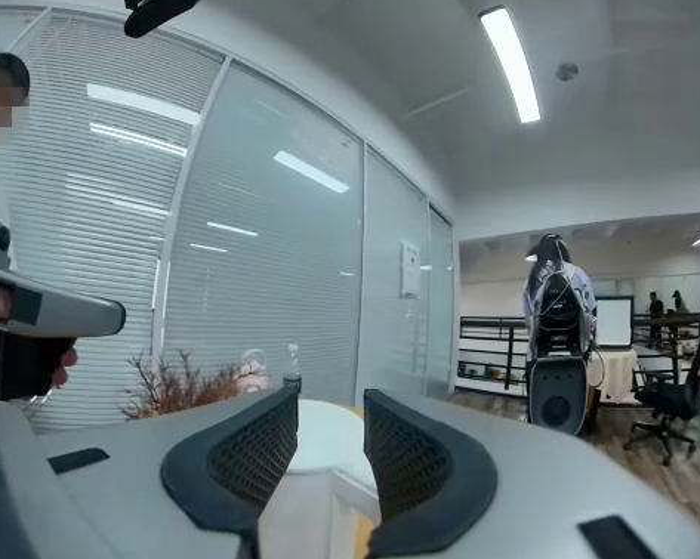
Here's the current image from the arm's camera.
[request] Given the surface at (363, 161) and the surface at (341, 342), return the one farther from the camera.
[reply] the surface at (363, 161)
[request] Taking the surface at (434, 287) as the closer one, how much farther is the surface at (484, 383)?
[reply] approximately 0.4 metres
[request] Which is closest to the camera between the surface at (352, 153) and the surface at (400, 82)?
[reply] the surface at (352, 153)
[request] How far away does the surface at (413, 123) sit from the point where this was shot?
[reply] approximately 2.3 metres
